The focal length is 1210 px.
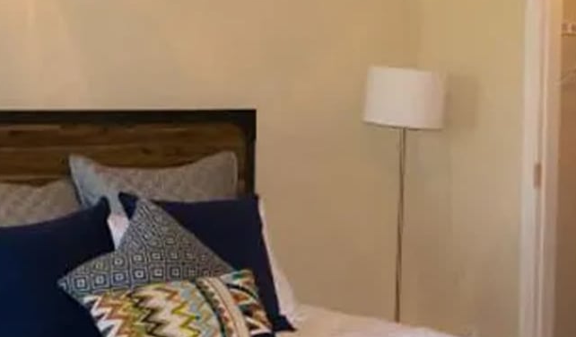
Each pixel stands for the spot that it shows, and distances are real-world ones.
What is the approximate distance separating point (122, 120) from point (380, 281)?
1.45 metres

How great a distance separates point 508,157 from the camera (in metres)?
4.79

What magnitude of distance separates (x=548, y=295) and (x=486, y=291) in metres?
0.28

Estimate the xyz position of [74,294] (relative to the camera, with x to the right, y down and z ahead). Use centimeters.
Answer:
(-56, 33, 320)

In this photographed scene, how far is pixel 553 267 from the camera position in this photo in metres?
4.73

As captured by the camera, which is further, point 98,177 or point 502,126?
point 502,126

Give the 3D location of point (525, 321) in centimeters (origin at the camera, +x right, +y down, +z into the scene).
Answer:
(93, 60, 475)

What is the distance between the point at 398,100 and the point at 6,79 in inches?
57.7

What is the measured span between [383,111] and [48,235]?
169cm

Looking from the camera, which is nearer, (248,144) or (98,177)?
(98,177)

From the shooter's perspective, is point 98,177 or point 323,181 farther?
point 323,181

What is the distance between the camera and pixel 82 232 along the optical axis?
3.40 metres

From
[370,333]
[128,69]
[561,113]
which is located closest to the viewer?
[370,333]

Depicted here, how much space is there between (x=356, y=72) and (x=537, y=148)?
79 centimetres

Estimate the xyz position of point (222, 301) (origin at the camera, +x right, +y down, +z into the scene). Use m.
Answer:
(-0.17, 0.35, 3.17)

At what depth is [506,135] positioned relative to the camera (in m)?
4.80

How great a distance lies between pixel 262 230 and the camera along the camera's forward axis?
3.78m

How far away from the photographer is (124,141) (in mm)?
4180

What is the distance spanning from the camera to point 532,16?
466 cm

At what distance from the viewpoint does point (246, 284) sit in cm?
333

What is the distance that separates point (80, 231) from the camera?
3400mm

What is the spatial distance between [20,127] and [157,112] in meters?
0.53

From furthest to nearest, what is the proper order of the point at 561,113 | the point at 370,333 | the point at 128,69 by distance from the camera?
the point at 561,113 → the point at 128,69 → the point at 370,333
